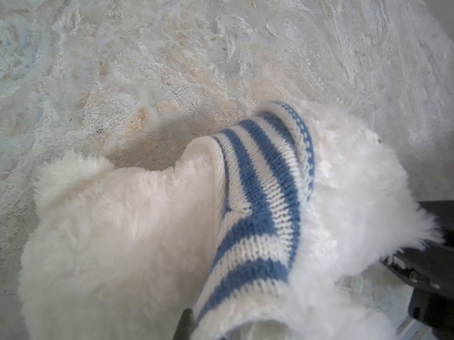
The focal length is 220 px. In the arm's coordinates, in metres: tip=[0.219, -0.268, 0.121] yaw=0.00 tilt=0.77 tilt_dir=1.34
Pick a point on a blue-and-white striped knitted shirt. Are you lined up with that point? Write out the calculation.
Blue-and-white striped knitted shirt: at (266, 144)
Spot straight below the gripper: (167, 289)
Gap right in the picture ≈ 0.032 m
Gap up in the picture ≈ 0.072 m
Picture right, in the arm's axes = (cos(yaw), sin(yaw)) = (cos(0.00), sin(0.00)) = (1.000, 0.000)
Picture up, in the arm's axes = (-sin(yaw), cos(yaw)) = (0.000, 1.000)
Move = gap right × picture right + gap up × picture up = 0.032 × (1.000, 0.000) + 0.072 × (0.000, 1.000) = (0.032, 0.072) m
New position = tip + move = (0.219, -0.268) + (0.032, 0.072) = (0.251, -0.196) m
Distance to move = √(0.032² + 0.072²) = 0.079 m
Lined up (within 0.02 m)? 0.079 ≥ 0.02, so no
